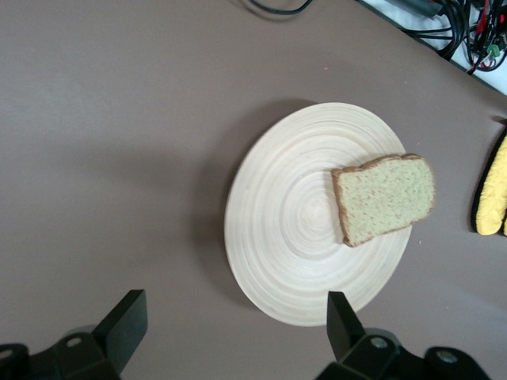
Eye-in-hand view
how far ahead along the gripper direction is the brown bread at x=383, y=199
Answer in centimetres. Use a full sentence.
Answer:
Along the gripper's pointing direction, the brown bread at x=383, y=199 lies ahead of the fingertips by 28.0cm.
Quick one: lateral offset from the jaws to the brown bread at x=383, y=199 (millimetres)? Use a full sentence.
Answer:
The left/right gap between the gripper fingers and the brown bread at x=383, y=199 measures 193mm to the right.
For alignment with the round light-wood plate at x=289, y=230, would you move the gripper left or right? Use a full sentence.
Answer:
For alignment with the round light-wood plate at x=289, y=230, the direction of travel is right.
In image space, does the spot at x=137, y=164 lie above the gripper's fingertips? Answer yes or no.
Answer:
Yes.
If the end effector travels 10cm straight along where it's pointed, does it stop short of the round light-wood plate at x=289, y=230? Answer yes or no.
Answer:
Yes
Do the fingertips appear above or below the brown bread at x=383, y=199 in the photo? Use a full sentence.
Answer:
In the photo, the fingertips are below the brown bread at x=383, y=199.
